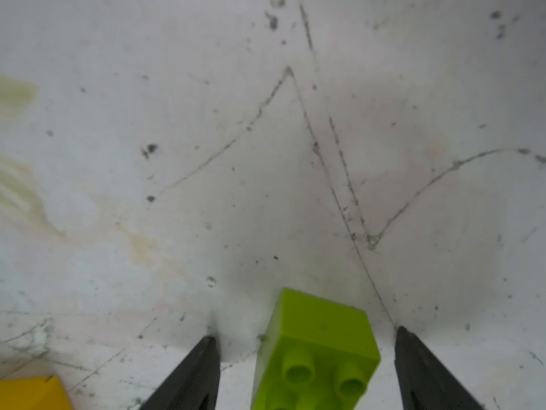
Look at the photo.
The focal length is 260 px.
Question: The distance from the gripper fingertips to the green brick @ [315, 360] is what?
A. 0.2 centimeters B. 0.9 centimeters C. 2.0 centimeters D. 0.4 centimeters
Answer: C

